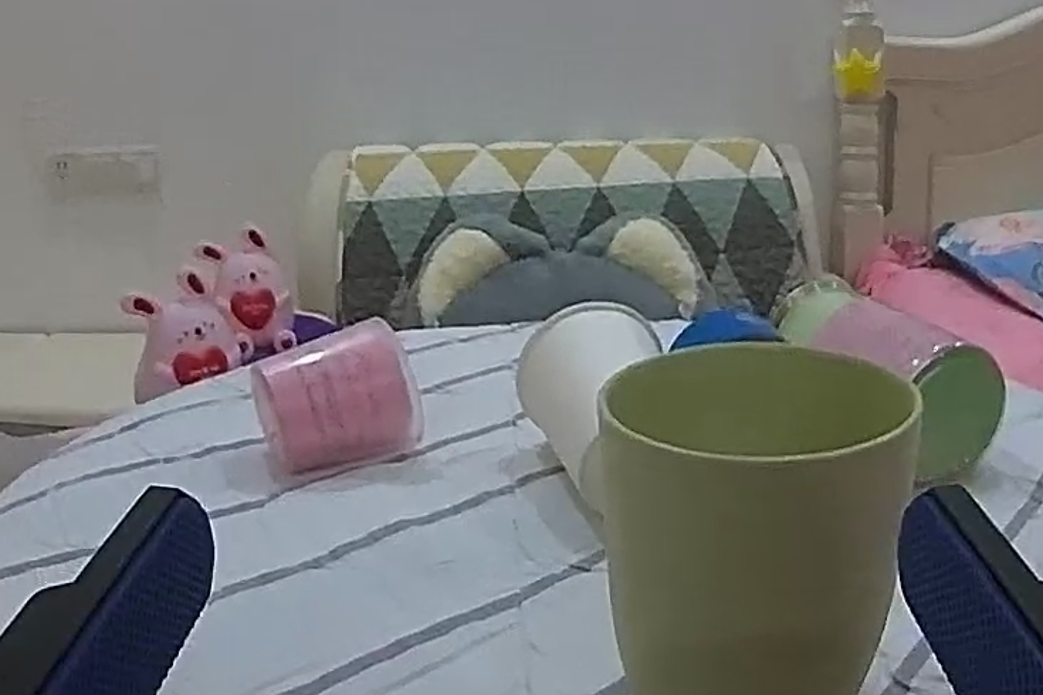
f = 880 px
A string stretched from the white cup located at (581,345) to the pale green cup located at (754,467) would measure 21.7 cm.
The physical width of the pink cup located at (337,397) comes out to 7.3 cm.
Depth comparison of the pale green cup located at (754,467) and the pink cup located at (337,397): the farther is the pink cup.
